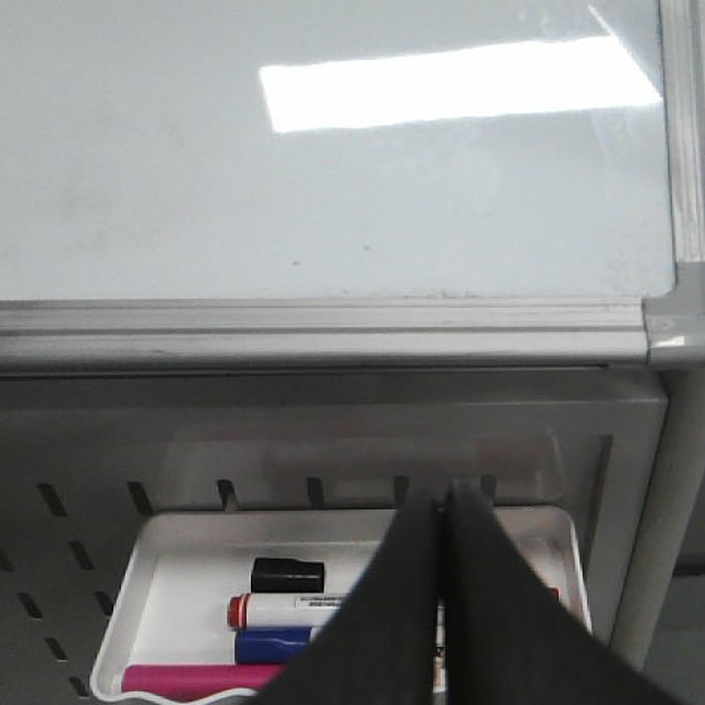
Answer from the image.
Suppose the picture is rotated 270 degrees clockwise. Is the small white tray @ [132, 590] then in the bottom or top half? Bottom.
With pixel x growing to the right, is the gripper's x-coordinate larger or smaller than the red-capped marker @ [296, 607]'s in the camera image? Larger.
